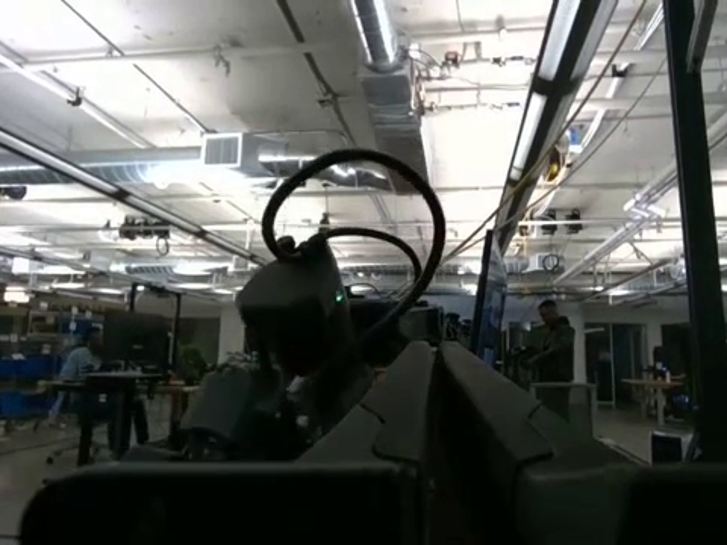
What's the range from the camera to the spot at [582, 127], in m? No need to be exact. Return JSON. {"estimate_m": 3.36}
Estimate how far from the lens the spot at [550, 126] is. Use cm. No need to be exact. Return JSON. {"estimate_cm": 234}
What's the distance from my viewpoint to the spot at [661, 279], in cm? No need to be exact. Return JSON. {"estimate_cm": 508}
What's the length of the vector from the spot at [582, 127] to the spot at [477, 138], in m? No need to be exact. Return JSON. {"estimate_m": 0.74}
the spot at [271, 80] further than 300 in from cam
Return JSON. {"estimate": false}
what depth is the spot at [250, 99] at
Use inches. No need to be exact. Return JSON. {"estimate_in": 139}
